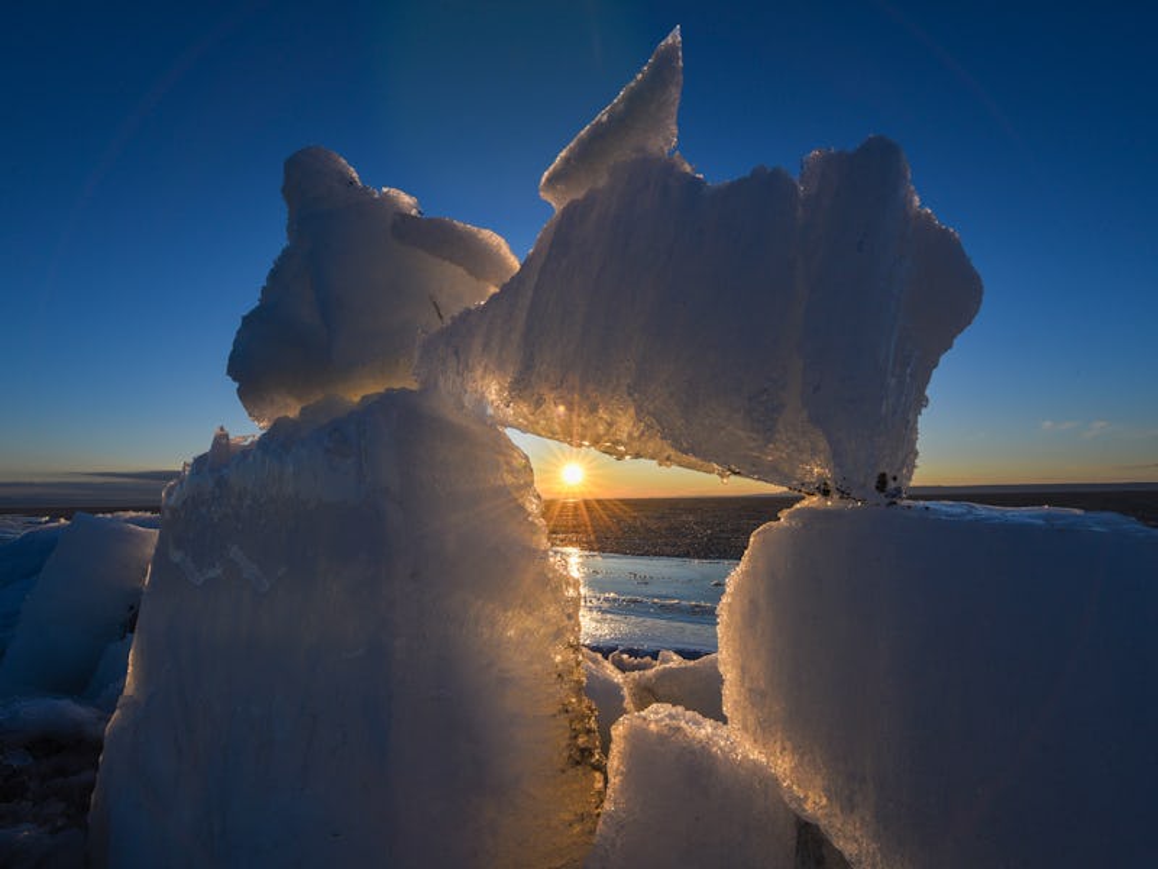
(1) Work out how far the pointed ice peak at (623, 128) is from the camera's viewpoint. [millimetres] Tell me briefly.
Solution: Somewhere near 1021 millimetres.
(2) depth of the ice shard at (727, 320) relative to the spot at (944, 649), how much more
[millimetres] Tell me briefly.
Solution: Roughly 138 millimetres farther from the camera.
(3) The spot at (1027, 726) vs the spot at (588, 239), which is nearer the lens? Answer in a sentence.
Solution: That would be the spot at (1027, 726).
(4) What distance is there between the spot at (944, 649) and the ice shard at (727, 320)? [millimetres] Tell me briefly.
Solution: roughly 405 millimetres
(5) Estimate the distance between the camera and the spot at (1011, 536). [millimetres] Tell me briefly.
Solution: 742 millimetres or so.
